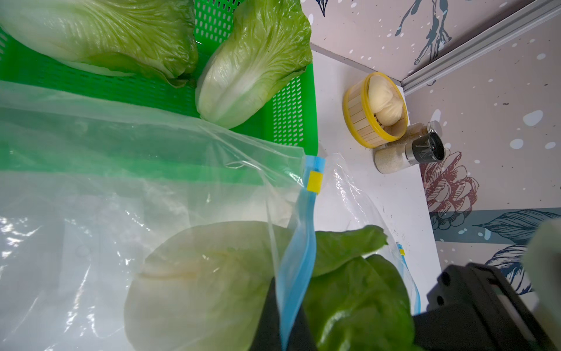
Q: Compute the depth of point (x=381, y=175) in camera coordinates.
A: 51 cm
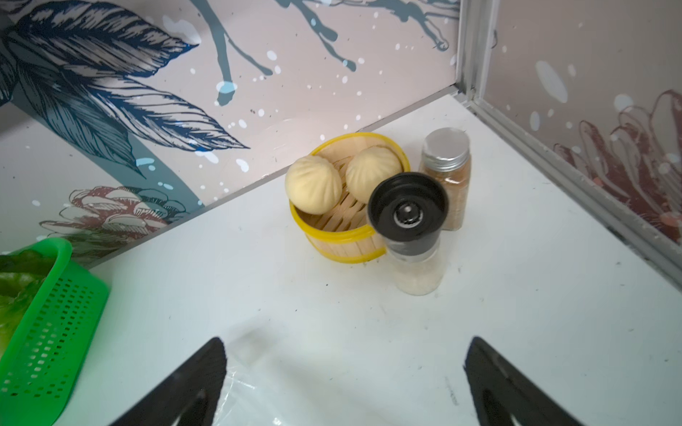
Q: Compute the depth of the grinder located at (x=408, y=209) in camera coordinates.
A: 20 cm
